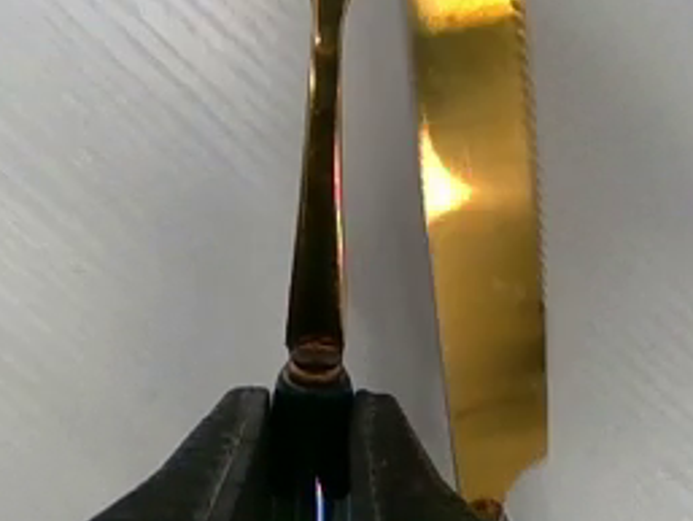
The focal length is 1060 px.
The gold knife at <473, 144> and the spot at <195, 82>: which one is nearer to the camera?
The gold knife at <473, 144>.
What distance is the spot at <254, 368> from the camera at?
189 millimetres.
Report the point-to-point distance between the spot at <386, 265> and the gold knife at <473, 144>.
70 millimetres.
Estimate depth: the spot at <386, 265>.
176 millimetres.
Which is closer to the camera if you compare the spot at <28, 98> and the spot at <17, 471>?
The spot at <28, 98>.
